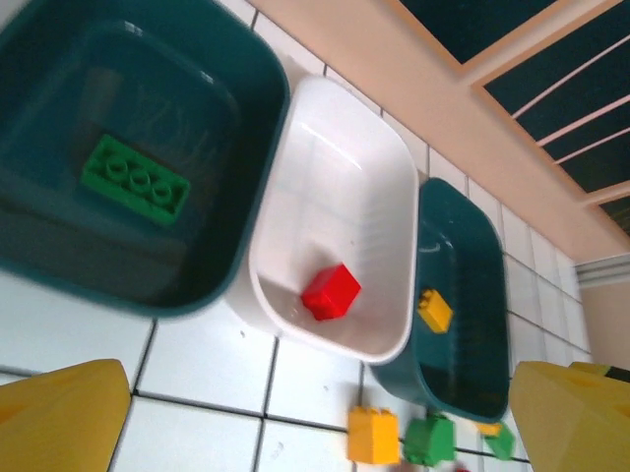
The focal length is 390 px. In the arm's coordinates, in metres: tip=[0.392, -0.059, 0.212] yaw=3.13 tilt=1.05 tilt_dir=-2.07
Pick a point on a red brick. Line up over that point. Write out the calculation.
Red brick: pixel (331, 292)
Going straight down, the gripper lands at: (107, 395)
Error right in the image ~ 0.152 m
Error up in the image ~ 0.085 m
Image right, in the arm's axes = (cos(yaw), sin(yaw)) = (cos(3.13), sin(3.13)) = (-1.000, 0.012)
Image up, in the arm's axes = (-sin(yaw), cos(yaw)) = (-0.012, -1.000)
Move = error right * image right + error up * image up = 0.152 * (-1.000, 0.012) + 0.085 * (-0.012, -1.000) = (-0.153, -0.083) m
New position = tip + move = (0.392, -0.059) + (-0.153, -0.083) = (0.239, -0.142) m
Length of the move = sqrt((-0.153)**2 + (-0.083)**2) = 0.174 m
Lined up to begin with (within 0.02 m)? 0.174 >= 0.02, so no
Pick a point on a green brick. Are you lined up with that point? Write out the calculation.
Green brick: pixel (134, 179)
Going straight down, the gripper lands at: (107, 395)
Error right in the image ~ -0.016 m (as if seen from straight overhead; perspective puts the point's pixel right of the landing spot)
Error up in the image ~ 0.138 m
Image right, in the arm's axes = (cos(yaw), sin(yaw)) = (cos(3.13), sin(3.13)) = (-1.000, 0.012)
Image up, in the arm's axes = (-sin(yaw), cos(yaw)) = (-0.012, -1.000)
Move = error right * image right + error up * image up = -0.016 * (-1.000, 0.012) + 0.138 * (-0.012, -1.000) = (0.014, -0.138) m
New position = tip + move = (0.392, -0.059) + (0.014, -0.138) = (0.406, -0.197) m
Length of the move = sqrt(0.014**2 + (-0.138)**2) = 0.139 m
Lined up (within 0.02 m)? 0.139 >= 0.02, so no
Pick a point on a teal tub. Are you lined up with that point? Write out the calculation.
Teal tub: pixel (212, 69)
Going straight down, the gripper lands at: (107, 395)
Error right in the image ~ 0.026 m
Error up in the image ~ 0.267 m
Image right, in the arm's axes = (cos(yaw), sin(yaw)) = (cos(3.13), sin(3.13)) = (-1.000, 0.012)
Image up, in the arm's axes = (-sin(yaw), cos(yaw)) = (-0.012, -1.000)
Move = error right * image right + error up * image up = 0.026 * (-1.000, 0.012) + 0.267 * (-0.012, -1.000) = (-0.029, -0.267) m
New position = tip + move = (0.392, -0.059) + (-0.029, -0.267) = (0.363, -0.326) m
Length of the move = sqrt((-0.029)**2 + (-0.267)**2) = 0.269 m
Lined up (within 0.02 m)? 0.269 >= 0.02, so no
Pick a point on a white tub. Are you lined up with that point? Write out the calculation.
White tub: pixel (340, 157)
Going straight down, the gripper lands at: (107, 395)
Error right in the image ~ 0.186 m
Error up in the image ~ 0.249 m
Image right, in the arm's axes = (cos(yaw), sin(yaw)) = (cos(3.13), sin(3.13)) = (-1.000, 0.012)
Image up, in the arm's axes = (-sin(yaw), cos(yaw)) = (-0.012, -1.000)
Move = error right * image right + error up * image up = 0.186 * (-1.000, 0.012) + 0.249 * (-0.012, -1.000) = (-0.189, -0.247) m
New position = tip + move = (0.392, -0.059) + (-0.189, -0.247) = (0.203, -0.306) m
Length of the move = sqrt((-0.189)**2 + (-0.247)**2) = 0.311 m
Lined up (within 0.02 m)? 0.311 >= 0.02, so no
